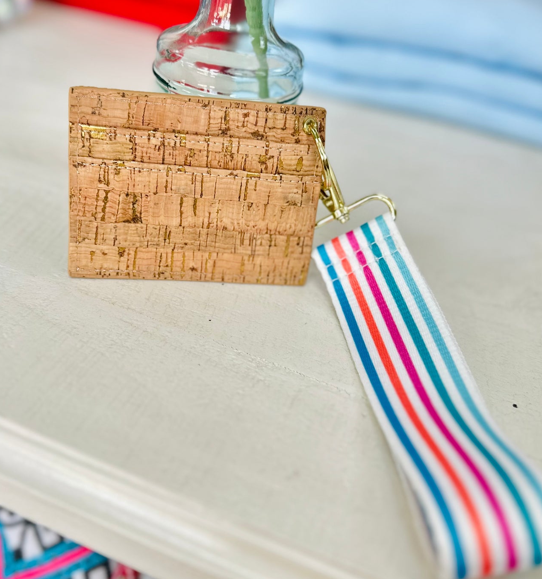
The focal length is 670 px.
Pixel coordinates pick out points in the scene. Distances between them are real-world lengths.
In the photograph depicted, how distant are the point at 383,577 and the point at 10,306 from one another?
24 centimetres

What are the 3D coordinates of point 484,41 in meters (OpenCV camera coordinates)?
(0.21, -0.25, 0.67)

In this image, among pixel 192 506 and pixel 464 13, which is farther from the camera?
pixel 464 13

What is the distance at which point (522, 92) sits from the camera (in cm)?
67

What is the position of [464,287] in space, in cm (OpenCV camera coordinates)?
(13, 0, 46)

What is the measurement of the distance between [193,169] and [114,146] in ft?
0.15

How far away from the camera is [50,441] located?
296 mm

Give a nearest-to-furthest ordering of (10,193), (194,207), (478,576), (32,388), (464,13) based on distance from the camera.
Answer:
1. (478,576)
2. (32,388)
3. (194,207)
4. (10,193)
5. (464,13)

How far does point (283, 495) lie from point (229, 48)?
0.93 ft

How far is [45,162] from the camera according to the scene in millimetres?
510

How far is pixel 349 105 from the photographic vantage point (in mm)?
712

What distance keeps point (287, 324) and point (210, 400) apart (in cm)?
8

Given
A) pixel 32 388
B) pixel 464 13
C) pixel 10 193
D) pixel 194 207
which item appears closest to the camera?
pixel 32 388

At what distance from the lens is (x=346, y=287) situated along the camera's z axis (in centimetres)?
42

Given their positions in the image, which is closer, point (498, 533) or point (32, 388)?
point (498, 533)

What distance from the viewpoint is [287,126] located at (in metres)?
0.38

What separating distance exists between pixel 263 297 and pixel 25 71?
15.9 inches

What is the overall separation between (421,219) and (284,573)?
334mm

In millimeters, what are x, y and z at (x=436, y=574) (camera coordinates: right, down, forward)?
(65, 112, 267)

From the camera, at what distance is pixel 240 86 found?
16.5 inches

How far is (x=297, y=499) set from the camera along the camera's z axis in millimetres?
287

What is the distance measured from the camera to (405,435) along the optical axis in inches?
12.5

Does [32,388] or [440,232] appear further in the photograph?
[440,232]
